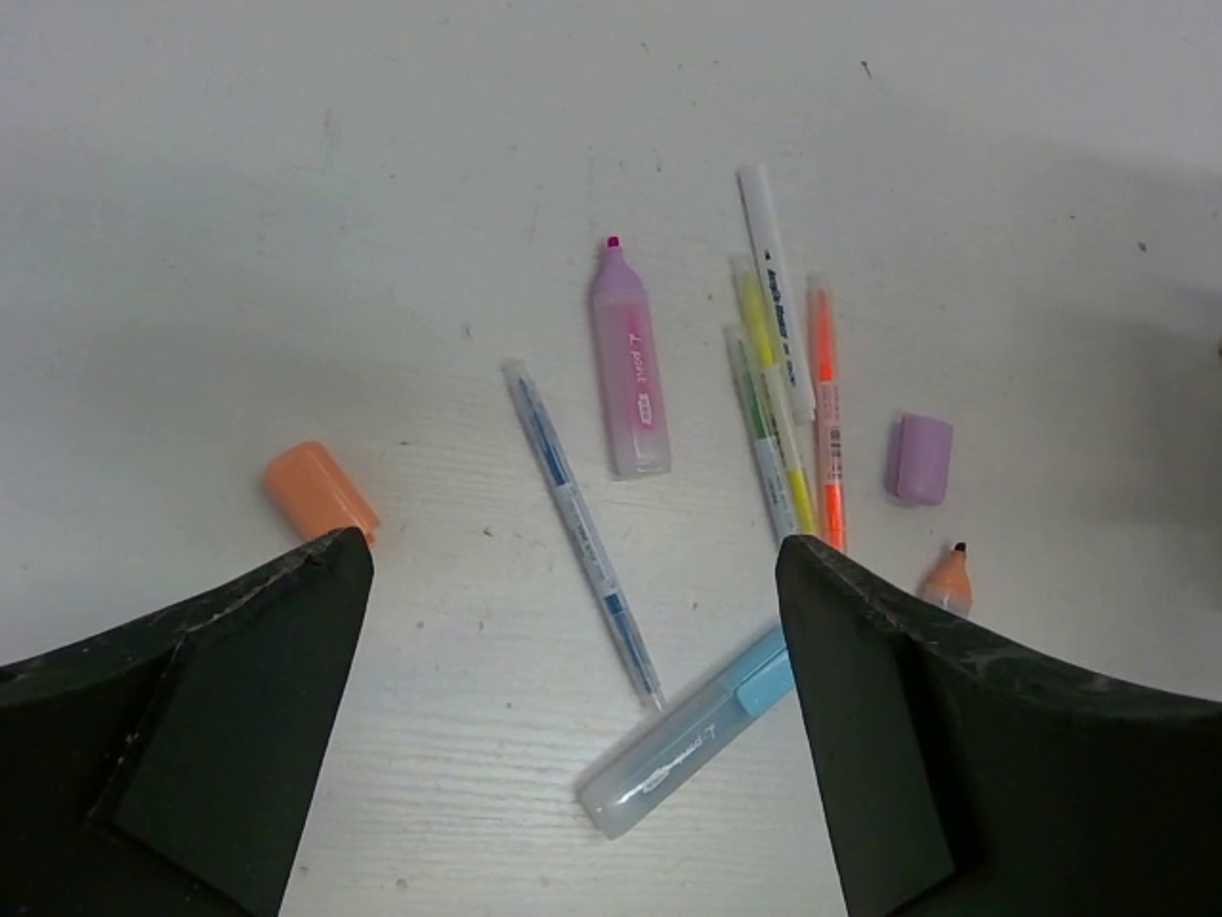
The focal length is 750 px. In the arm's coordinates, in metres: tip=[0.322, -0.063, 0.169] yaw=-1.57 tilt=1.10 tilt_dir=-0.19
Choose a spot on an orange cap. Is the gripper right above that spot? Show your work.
Orange cap: pixel (308, 482)
Spot straight below the gripper: (448, 575)
Error right in the image ≈ -0.053 m
Error up in the image ≈ 0.031 m
Image right, in the arm's axes = (cos(yaw), sin(yaw)) = (cos(-1.57), sin(-1.57)) = (0.001, -1.000)
Image up, in the arm's axes = (-sin(yaw), cos(yaw)) = (1.000, 0.001)
Move = error right × image right + error up × image up = -0.053 × (0.001, -1.000) + 0.031 × (1.000, 0.001) = (0.031, 0.053) m
Target = tip + move = (0.322, -0.063) + (0.031, 0.053) = (0.353, -0.010) m
Distance to move = √(0.031² + 0.053²) = 0.061 m
Lined up (within 0.02 m)? 0.061 ≥ 0.02, so no
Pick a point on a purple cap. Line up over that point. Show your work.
Purple cap: pixel (923, 463)
Spot straight below the gripper: (448, 575)
Error right in the image ≈ 0.214 m
Error up in the image ≈ 0.054 m
Image right, in the arm's axes = (cos(yaw), sin(yaw)) = (cos(-1.57), sin(-1.57)) = (0.001, -1.000)
Image up, in the arm's axes = (-sin(yaw), cos(yaw)) = (1.000, 0.001)
Move = error right × image right + error up × image up = 0.214 × (0.001, -1.000) + 0.054 × (1.000, 0.001) = (0.054, -0.214) m
Target = tip + move = (0.322, -0.063) + (0.054, -0.214) = (0.376, -0.277) m
Distance to move = √(0.054² + (-0.214)²) = 0.221 m
Lined up already (within 0.02 m)? 0.221 ≥ 0.02, so no
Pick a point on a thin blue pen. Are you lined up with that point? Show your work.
Thin blue pen: pixel (569, 505)
Spot straight below the gripper: (448, 575)
Error right in the image ≈ 0.047 m
Error up in the image ≈ 0.029 m
Image right, in the arm's axes = (cos(yaw), sin(yaw)) = (cos(-1.57), sin(-1.57)) = (0.001, -1.000)
Image up, in the arm's axes = (-sin(yaw), cos(yaw)) = (1.000, 0.001)
Move = error right × image right + error up × image up = 0.047 × (0.001, -1.000) + 0.029 × (1.000, 0.001) = (0.029, -0.047) m
Target = tip + move = (0.322, -0.063) + (0.029, -0.047) = (0.351, -0.110) m
Distance to move = √(0.029² + (-0.047)²) = 0.055 m
Lined up (within 0.02 m)? 0.055 ≥ 0.02, so no
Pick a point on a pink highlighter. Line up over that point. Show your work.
Pink highlighter: pixel (638, 434)
Spot straight below the gripper: (448, 575)
Error right in the image ≈ 0.073 m
Error up in the image ≈ 0.058 m
Image right, in the arm's axes = (cos(yaw), sin(yaw)) = (cos(-1.57), sin(-1.57)) = (0.001, -1.000)
Image up, in the arm's axes = (-sin(yaw), cos(yaw)) = (1.000, 0.001)
Move = error right × image right + error up × image up = 0.073 × (0.001, -1.000) + 0.058 × (1.000, 0.001) = (0.058, -0.073) m
Target = tip + move = (0.322, -0.063) + (0.058, -0.073) = (0.380, -0.136) m
Distance to move = √(0.058² + (-0.073)²) = 0.093 m
Lined up already (within 0.02 m)? 0.093 ≥ 0.02, so no
